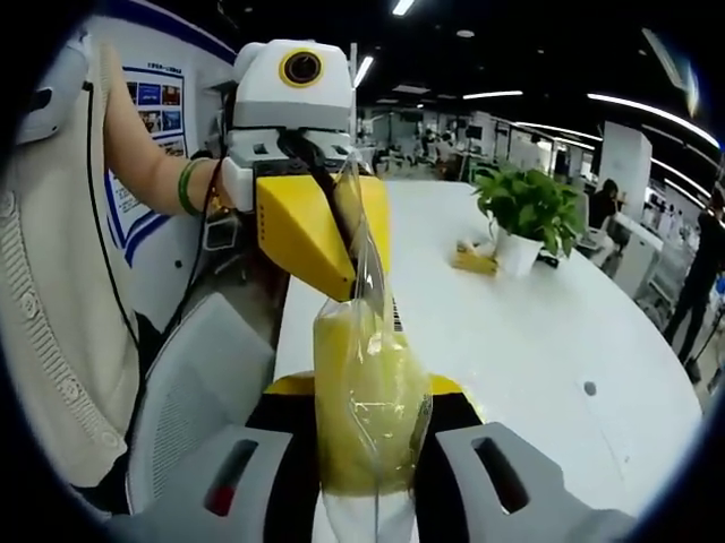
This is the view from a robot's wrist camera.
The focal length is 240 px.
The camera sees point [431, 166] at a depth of 193.7 inches.
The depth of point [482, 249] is 24.5 inches.
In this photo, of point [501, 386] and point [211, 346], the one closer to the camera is point [211, 346].
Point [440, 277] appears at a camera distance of 24.5 inches.
